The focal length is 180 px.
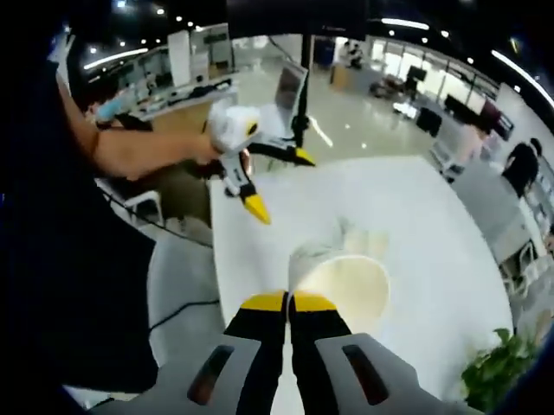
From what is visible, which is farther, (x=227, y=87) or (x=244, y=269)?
(x=227, y=87)

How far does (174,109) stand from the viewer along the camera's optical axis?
4.591ft

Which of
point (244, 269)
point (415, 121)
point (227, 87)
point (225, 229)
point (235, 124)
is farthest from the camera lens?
point (415, 121)

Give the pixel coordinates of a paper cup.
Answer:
(346, 282)

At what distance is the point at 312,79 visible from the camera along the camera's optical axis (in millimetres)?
4426

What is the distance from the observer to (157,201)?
2.397ft

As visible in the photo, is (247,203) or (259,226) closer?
(247,203)

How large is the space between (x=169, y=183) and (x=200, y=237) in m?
0.493

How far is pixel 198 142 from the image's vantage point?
0.925 feet

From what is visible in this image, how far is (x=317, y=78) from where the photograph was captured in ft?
13.894

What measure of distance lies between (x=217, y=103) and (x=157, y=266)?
1.118 ft

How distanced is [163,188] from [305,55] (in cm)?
86.2

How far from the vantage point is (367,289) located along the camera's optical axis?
0.319 feet

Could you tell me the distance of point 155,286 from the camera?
0.283 meters

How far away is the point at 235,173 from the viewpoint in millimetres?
270

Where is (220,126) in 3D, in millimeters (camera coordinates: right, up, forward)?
(-94, 120, 231)

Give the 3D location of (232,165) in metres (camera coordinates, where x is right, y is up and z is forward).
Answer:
(-0.083, 0.070, 0.272)

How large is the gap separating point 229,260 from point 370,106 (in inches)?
179.86
